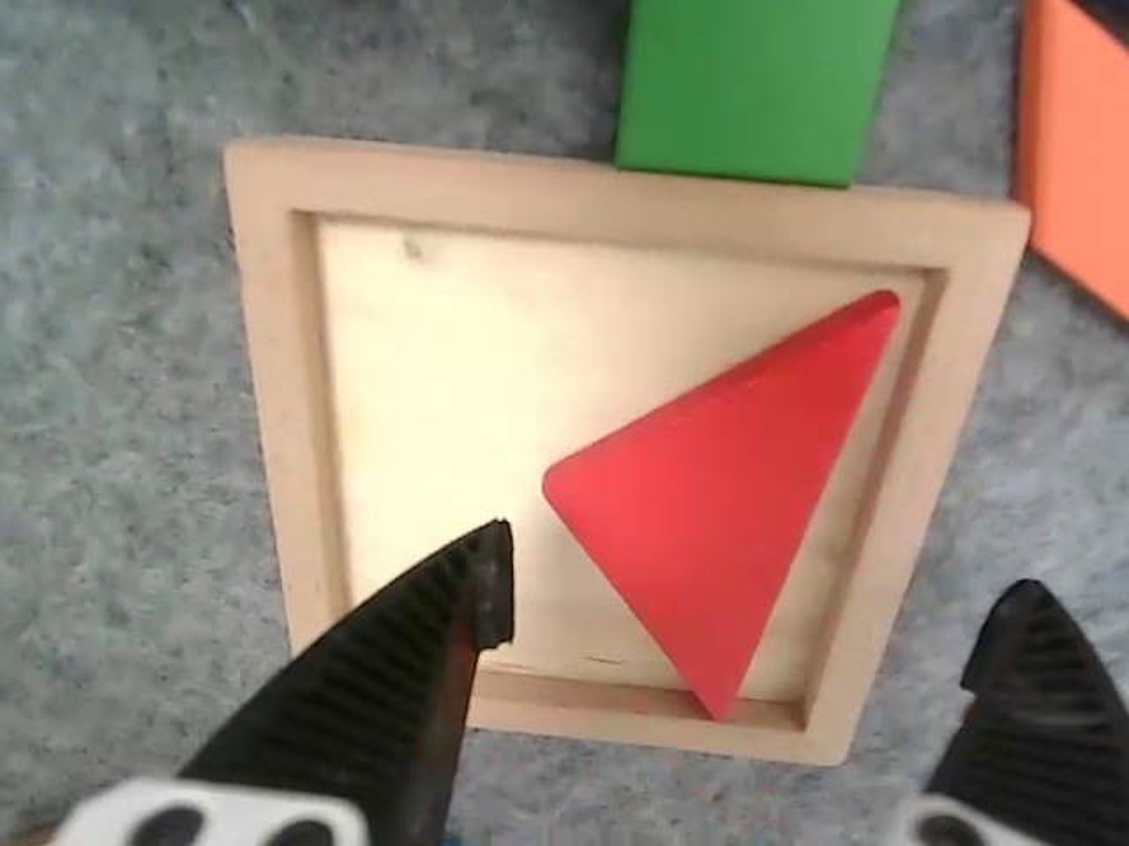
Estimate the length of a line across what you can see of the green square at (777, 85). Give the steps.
Physical span ≈ 3.6 cm
Endpoints: (623, 73), (876, 94)
Apparent span = sqrt((876 - 623)^2 + (94 - 73)^2) = 254 px
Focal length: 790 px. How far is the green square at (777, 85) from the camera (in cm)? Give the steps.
Distance from the camera = focal length * physical span / apparent span = 790 * 3.6 / 254 = 11.2 cm
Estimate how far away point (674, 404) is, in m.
0.14
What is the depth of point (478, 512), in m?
0.16
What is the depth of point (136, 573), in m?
0.17
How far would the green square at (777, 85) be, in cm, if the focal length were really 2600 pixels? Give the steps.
Distance from the camera = focal length * physical span / apparent span = 2600 * 3.6 / 254 = 36.9 cm
